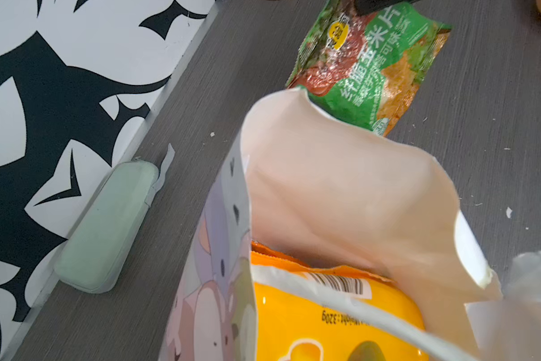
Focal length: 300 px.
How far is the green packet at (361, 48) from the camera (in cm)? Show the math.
Physical span ≈ 12.2 cm
Edge pixels: (316, 20), (419, 85)
Span in the image = √((419 - 316)² + (85 - 20)²) = 122 px
Distance = focal length · physical span / span in the image = 300 · 12.2 / 122 = 30.0 cm
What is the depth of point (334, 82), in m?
0.306
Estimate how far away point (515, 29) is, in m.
0.435
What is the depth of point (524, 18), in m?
0.440
